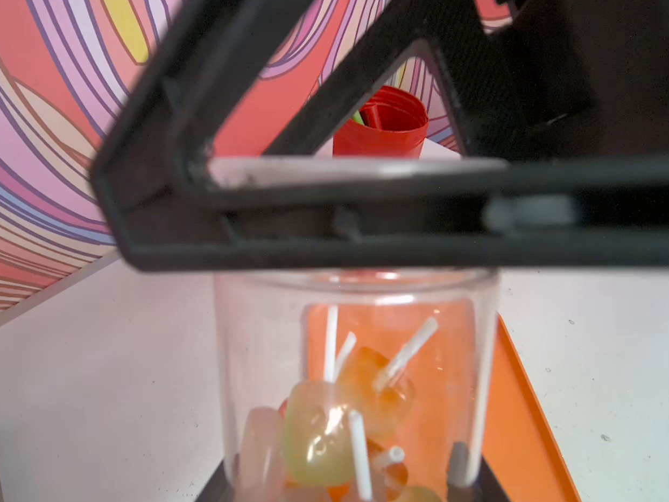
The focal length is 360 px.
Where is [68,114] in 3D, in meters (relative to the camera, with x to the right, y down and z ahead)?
(-0.277, -0.132, 0.377)

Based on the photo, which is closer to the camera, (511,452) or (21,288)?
(511,452)

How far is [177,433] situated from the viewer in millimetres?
311

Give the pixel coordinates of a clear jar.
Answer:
[356,347]

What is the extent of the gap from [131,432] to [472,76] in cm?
35.8

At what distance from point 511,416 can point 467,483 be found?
1.019ft

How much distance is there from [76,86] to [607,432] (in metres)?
0.613

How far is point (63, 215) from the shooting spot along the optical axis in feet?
1.350

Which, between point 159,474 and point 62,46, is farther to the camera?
point 62,46

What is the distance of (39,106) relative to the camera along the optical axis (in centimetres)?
35.5

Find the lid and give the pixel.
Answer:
[356, 171]

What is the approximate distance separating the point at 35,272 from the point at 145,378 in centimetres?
20.0

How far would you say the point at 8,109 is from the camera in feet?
1.111

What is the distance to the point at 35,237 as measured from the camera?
399mm

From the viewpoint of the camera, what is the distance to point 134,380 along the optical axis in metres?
0.340

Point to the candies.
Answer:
(317, 440)

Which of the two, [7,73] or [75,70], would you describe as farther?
[75,70]

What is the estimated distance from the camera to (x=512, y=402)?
34.9 centimetres

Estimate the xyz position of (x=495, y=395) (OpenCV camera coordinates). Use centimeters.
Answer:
(15.9, 13.4, 35.3)

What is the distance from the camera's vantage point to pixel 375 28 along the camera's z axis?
10.2 cm
